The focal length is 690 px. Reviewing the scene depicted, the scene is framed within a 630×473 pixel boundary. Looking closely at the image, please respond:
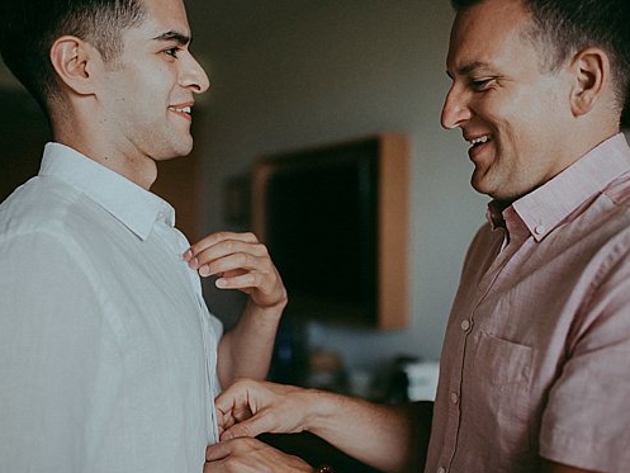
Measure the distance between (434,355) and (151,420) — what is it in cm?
161

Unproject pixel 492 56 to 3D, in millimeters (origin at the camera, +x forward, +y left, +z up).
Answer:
(932, -238, 242)

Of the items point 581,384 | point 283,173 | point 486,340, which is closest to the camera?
point 581,384

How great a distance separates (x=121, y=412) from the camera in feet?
2.59

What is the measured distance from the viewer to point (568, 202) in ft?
2.99

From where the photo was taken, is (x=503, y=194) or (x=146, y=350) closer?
(x=146, y=350)

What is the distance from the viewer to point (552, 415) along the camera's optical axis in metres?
0.78

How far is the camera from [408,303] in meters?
2.38

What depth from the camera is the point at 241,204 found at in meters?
3.08

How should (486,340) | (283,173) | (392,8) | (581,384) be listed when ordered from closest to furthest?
(581,384)
(486,340)
(392,8)
(283,173)

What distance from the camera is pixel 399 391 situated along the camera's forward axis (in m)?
2.09

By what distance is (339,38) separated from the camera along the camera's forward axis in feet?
7.86

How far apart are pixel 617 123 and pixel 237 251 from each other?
0.56 metres

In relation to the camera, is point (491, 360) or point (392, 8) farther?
point (392, 8)

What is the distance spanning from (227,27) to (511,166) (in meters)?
1.38

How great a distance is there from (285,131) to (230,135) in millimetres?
359

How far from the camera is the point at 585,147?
928 millimetres

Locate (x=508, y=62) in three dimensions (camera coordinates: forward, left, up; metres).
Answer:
(0.92, -0.26, 0.23)

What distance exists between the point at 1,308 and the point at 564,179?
2.31ft

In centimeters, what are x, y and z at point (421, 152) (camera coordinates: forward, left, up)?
(229, -35, 28)

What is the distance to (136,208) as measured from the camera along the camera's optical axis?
0.92 meters

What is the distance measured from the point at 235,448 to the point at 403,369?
1.23m

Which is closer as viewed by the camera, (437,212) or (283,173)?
(437,212)
